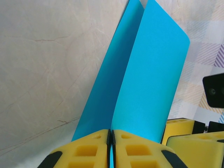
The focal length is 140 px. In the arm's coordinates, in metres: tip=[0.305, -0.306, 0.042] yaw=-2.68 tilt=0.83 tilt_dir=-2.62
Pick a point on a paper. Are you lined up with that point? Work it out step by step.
Paper: at (146, 80)
Where the gripper would land if it went straight down: (97, 127)
Error right in the picture ≈ 0.050 m
Error up in the picture ≈ 0.025 m
Picture right, in the arm's axes = (cos(yaw), sin(yaw)) = (cos(-2.68), sin(-2.68)) = (-0.895, -0.445)
Picture up, in the arm's axes = (-sin(yaw), cos(yaw)) = (0.445, -0.895)
Move = error right × picture right + error up × picture up = 0.050 × (-0.895, -0.445) + 0.025 × (0.445, -0.895) = (-0.034, -0.045) m
Goal = tip + move = (0.305, -0.306) + (-0.034, -0.045) = (0.271, -0.351) m
Length of the move = √((-0.034)² + (-0.045)²) = 0.056 m
Lined up (within 0.02 m)? 0.056 ≥ 0.02, so no
